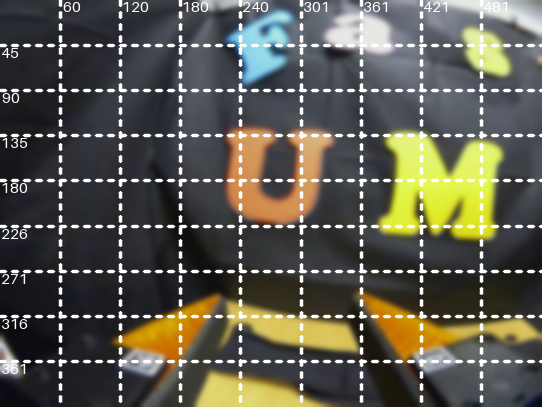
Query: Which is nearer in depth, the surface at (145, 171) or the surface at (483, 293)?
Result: The surface at (483, 293), it seems.
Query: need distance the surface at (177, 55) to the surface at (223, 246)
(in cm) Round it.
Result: roughly 85 cm
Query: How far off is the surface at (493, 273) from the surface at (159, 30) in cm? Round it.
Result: About 146 cm apart.
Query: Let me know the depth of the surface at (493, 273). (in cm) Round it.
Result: 46 cm.
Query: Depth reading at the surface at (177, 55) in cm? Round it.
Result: I'd say 79 cm.
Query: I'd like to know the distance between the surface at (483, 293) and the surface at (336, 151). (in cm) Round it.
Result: Straight line: 64 cm.
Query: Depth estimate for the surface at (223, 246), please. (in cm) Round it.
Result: Close to 74 cm.
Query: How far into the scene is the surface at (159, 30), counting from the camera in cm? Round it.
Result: Estimated at 68 cm.
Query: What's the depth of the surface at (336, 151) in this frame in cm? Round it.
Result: About 62 cm.
